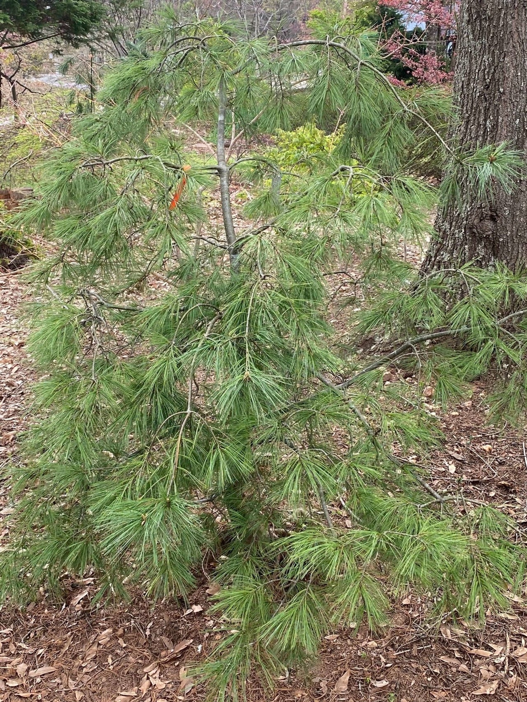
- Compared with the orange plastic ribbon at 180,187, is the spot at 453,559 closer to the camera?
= yes
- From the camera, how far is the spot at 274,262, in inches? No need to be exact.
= 69
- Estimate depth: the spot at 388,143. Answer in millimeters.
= 2059
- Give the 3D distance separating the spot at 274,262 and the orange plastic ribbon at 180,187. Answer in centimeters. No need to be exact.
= 30
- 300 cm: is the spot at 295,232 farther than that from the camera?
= no
